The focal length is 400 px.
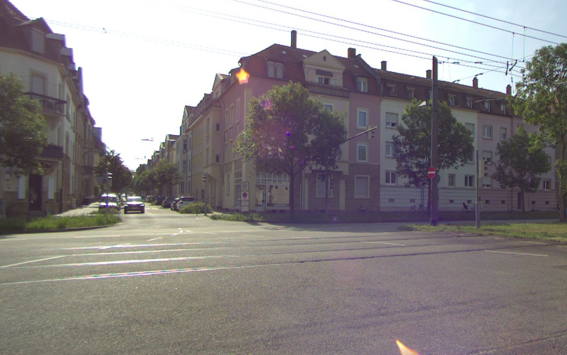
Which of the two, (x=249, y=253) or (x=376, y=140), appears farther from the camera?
(x=376, y=140)

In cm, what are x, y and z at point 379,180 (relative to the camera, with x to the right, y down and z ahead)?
(1058, 38, 4292)

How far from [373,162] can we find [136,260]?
1446 inches

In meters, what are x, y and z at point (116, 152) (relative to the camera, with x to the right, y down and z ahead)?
(-24.45, -3.52, 61.64)

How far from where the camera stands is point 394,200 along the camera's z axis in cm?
4352

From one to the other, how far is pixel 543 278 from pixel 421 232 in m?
8.45

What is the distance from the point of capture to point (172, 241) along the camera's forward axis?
12.1m

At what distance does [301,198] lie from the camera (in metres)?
39.1

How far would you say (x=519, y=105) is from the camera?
26848 millimetres

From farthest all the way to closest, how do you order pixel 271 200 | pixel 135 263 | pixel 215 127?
pixel 215 127 > pixel 271 200 > pixel 135 263

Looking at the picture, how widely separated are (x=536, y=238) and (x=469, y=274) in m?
7.47

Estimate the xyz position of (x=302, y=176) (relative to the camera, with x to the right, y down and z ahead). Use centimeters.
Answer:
(185, -6, 3783)

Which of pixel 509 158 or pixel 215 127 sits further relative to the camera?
pixel 215 127

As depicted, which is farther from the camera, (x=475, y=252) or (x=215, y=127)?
(x=215, y=127)

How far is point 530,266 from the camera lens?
789 centimetres

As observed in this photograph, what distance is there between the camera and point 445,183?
1828 inches

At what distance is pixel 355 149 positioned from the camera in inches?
1647

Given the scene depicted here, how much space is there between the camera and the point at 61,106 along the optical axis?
37021 mm

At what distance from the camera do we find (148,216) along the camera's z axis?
2991 cm

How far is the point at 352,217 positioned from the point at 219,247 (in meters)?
20.9

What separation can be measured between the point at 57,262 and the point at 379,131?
38.5 m

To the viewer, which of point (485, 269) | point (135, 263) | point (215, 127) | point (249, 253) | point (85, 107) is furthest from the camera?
point (85, 107)

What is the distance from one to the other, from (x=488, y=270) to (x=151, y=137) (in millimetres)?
45537
